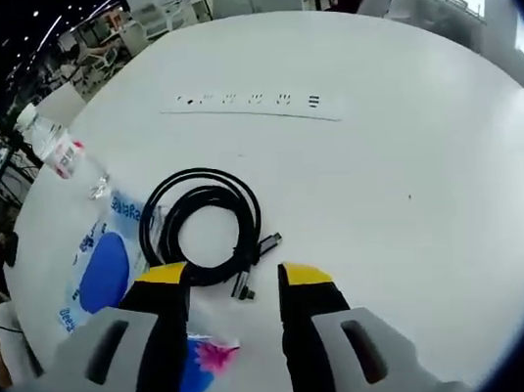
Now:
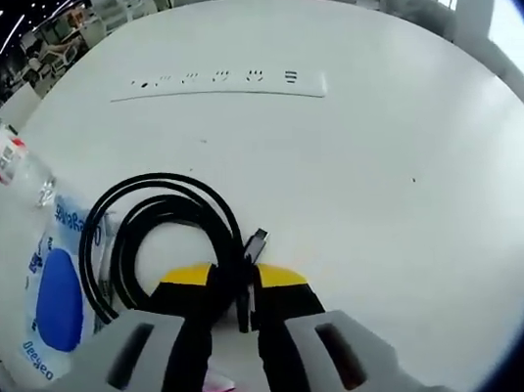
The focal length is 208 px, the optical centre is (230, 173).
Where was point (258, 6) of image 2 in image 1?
[291, 21]
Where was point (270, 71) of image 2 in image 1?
[297, 95]
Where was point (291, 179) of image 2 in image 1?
[304, 190]
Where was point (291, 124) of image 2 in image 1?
[310, 145]
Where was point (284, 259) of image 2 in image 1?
[291, 251]
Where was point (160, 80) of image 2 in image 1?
[203, 98]
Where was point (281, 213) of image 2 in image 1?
[293, 216]
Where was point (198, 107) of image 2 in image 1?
[235, 125]
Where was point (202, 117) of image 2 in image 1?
[238, 135]
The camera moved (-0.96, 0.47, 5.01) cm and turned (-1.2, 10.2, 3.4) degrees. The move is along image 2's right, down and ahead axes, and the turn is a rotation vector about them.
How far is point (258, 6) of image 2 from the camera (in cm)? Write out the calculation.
Same point in image 1: (291, 21)
Lens distortion: too large to triangulate
Depth by eye ≈ 44.6 cm
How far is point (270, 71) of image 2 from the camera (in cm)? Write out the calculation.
Same point in image 1: (297, 95)
Lens distortion: too large to triangulate
Depth by eye ≈ 24.0 cm
